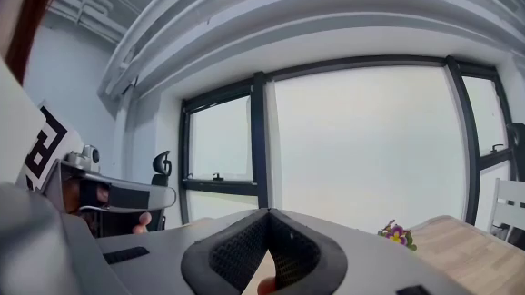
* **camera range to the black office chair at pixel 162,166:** 77 centimetres
